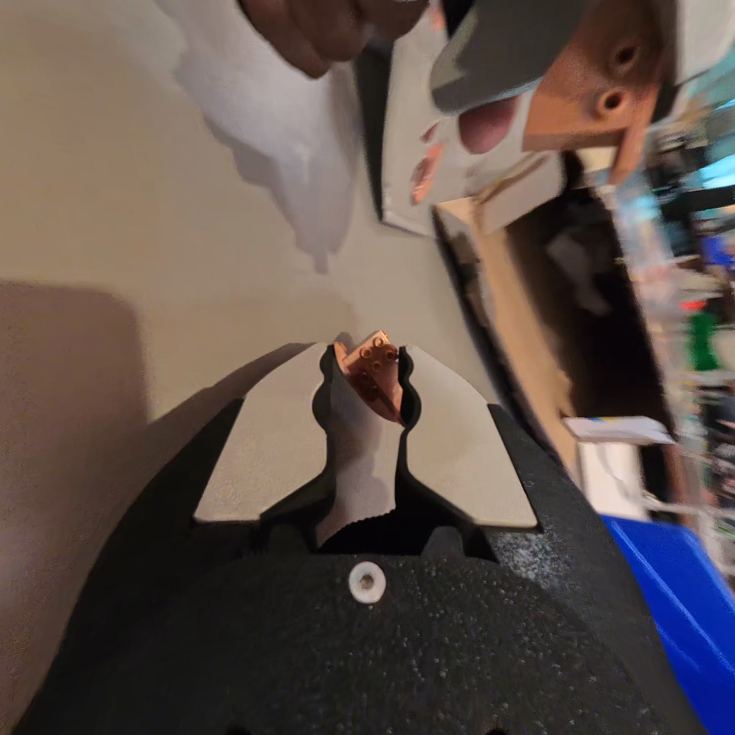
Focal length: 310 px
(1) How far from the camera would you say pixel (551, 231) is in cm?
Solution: 36.4 cm
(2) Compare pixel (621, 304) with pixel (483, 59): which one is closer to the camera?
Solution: pixel (483, 59)
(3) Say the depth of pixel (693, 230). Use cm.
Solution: 286.5 cm
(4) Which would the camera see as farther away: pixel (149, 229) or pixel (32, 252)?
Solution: pixel (149, 229)
